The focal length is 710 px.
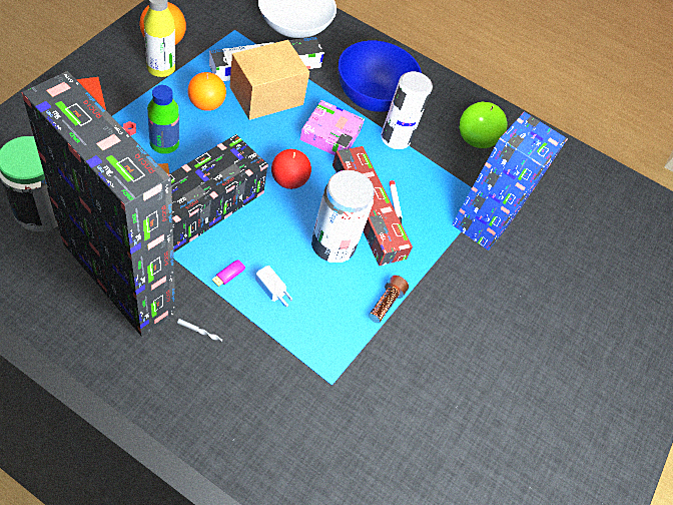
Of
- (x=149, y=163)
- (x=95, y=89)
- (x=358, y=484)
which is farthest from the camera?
(x=95, y=89)

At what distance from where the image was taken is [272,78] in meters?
1.139

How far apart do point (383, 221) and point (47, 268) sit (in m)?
0.494

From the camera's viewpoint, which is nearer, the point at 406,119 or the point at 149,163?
the point at 149,163

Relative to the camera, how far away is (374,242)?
107.2 cm

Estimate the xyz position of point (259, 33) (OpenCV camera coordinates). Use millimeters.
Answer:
(-143, -408, 1309)

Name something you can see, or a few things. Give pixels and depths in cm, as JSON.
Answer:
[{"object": "bottle", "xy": [159, 39], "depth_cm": 114.0}, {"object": "jar", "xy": [26, 184], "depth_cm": 91.4}, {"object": "box", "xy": [331, 128], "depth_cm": 117.0}]

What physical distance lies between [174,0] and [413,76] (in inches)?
20.17

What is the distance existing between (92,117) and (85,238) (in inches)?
7.85

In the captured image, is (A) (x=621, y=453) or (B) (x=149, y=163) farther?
(A) (x=621, y=453)

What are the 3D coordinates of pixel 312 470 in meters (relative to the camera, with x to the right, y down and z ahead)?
(-0.030, 0.276, 0.894)

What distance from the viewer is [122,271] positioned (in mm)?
835

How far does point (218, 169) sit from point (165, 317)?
0.754 feet

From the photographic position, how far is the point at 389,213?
1085 millimetres

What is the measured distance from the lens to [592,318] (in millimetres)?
1096

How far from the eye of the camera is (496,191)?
1036mm

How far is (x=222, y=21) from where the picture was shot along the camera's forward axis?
1.309 m

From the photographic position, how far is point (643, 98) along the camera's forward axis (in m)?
2.398
